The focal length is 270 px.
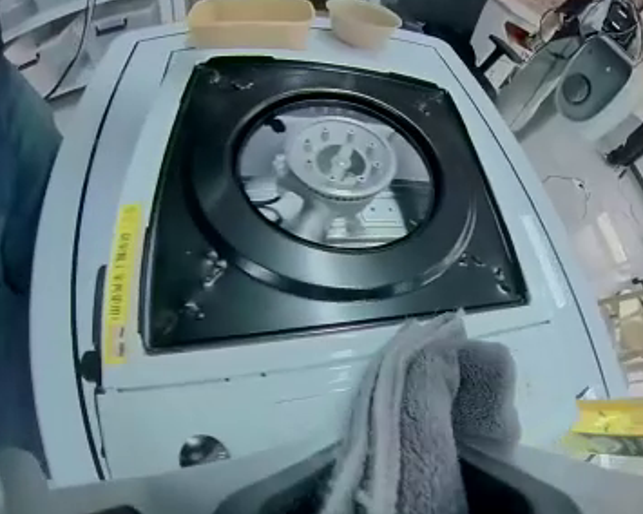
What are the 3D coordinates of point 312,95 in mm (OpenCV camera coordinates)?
(-11, -121, 199)

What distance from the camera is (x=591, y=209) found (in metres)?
1.63

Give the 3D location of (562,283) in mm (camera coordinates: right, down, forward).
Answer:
(295, 25, 255)

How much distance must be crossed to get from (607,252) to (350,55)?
2487mm

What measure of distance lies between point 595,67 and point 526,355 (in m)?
1.71

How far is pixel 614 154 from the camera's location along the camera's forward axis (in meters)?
2.06

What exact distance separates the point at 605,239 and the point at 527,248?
2.41m

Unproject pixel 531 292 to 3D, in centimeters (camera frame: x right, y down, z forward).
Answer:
(23.1, 3.5, 24.5)

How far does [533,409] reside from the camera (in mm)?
188

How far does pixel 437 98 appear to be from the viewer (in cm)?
22.0

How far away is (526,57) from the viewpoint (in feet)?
4.57

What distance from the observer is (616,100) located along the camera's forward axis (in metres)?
1.62

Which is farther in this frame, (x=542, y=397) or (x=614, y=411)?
(x=542, y=397)

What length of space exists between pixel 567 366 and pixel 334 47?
554 millimetres

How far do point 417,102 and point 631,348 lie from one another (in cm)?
179.3

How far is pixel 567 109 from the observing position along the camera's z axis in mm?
1071

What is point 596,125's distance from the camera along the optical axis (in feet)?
6.54

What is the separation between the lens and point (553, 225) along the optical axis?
0.969ft

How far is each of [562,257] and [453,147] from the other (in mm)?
240
